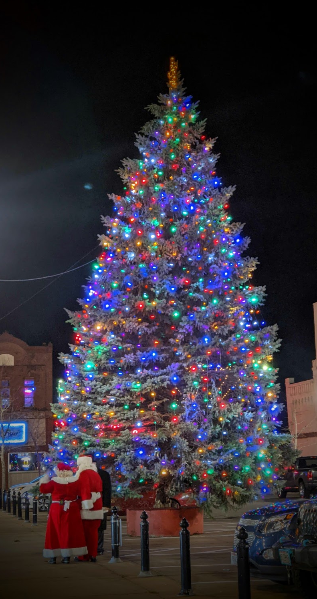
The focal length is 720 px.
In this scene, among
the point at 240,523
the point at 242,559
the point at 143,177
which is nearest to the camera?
the point at 242,559

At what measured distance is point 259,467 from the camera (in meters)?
17.2

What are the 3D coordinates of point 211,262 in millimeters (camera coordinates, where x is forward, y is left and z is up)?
(17952, -1313, 915)

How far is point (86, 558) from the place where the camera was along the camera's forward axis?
40.1 feet

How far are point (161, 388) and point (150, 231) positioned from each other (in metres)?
3.92

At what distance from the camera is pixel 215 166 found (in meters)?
19.8

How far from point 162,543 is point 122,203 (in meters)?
8.75

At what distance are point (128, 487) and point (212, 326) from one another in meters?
4.34

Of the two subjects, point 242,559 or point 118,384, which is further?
point 118,384

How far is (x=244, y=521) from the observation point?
10288 millimetres

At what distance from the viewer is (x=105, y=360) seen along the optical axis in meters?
18.1

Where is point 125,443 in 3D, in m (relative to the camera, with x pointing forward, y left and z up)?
(17.05, 0.77, -3.39)

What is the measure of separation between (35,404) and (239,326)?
39.4 metres

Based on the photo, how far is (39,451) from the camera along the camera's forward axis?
52.5 meters

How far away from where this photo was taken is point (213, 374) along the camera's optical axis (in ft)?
56.5

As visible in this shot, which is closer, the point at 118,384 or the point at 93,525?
the point at 93,525

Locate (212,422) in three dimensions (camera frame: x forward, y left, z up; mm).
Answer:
(17280, -1292, -2939)

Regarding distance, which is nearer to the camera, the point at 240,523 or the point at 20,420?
the point at 240,523

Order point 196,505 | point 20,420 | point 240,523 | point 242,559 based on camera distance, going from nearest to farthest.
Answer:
point 242,559, point 240,523, point 196,505, point 20,420

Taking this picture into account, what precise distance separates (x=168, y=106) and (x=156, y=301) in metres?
5.52

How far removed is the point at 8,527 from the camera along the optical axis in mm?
19894

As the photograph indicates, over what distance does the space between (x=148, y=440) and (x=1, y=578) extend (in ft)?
21.3

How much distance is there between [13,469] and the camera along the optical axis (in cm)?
4857
